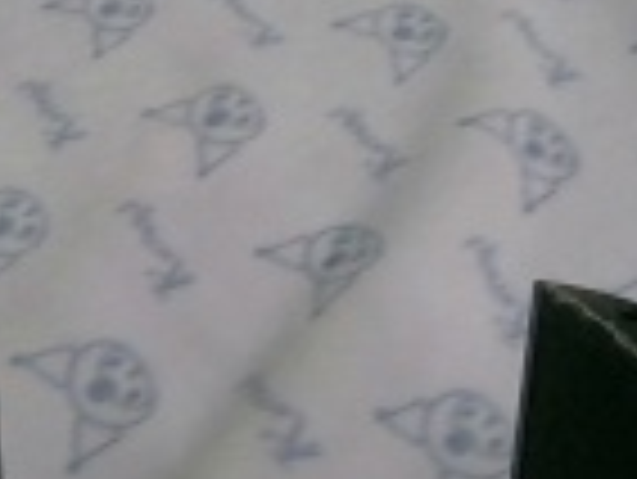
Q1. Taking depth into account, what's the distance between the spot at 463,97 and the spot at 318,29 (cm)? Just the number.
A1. 4.5

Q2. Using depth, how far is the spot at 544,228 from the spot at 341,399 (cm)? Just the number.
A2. 6.9

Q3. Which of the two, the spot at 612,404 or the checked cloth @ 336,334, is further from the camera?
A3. no checked cloth visible

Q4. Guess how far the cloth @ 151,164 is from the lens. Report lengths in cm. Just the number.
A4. 24.3

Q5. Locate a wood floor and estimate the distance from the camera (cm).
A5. no wood floor visible

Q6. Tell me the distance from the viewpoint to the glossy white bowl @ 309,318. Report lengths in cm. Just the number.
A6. can't see any glossy white bowl

